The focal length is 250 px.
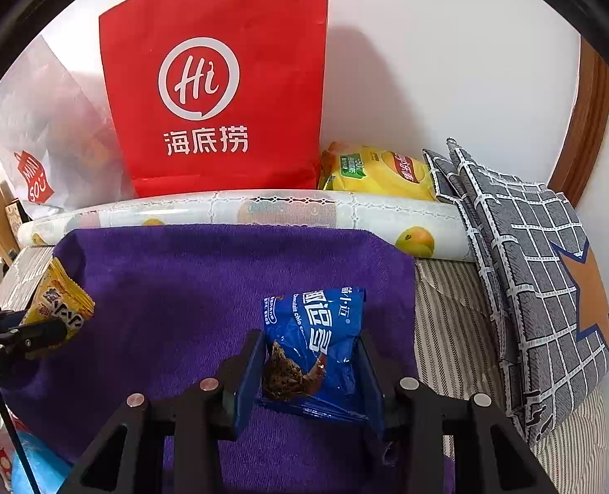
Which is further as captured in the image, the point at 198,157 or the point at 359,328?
the point at 198,157

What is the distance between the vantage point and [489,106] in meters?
0.26

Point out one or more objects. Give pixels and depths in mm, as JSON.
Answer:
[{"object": "rolled sheet", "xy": [271, 216], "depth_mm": 209}, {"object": "blue cookie packet", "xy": [317, 335], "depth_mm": 99}, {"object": "red bag", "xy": [213, 92], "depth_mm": 185}]

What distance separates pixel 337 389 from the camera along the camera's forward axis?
0.298 ft

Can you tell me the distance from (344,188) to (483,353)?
0.20 m

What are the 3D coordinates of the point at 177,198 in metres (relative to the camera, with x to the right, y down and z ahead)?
(-0.119, -0.047, 0.215)

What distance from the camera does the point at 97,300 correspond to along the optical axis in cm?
17.7

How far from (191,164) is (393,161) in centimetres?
23.1

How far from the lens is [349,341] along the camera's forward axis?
9.9 cm

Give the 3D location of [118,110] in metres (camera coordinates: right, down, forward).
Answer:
(-0.196, -0.152, 0.186)

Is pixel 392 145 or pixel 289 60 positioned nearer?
pixel 289 60

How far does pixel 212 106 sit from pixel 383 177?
189mm

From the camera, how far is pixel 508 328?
14.3 cm

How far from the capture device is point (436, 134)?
1.018ft

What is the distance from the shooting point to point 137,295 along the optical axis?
0.607 feet

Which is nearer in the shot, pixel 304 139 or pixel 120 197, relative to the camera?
pixel 304 139

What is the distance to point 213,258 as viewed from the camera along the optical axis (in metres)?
0.21

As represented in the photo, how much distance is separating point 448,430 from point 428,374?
0.11 meters
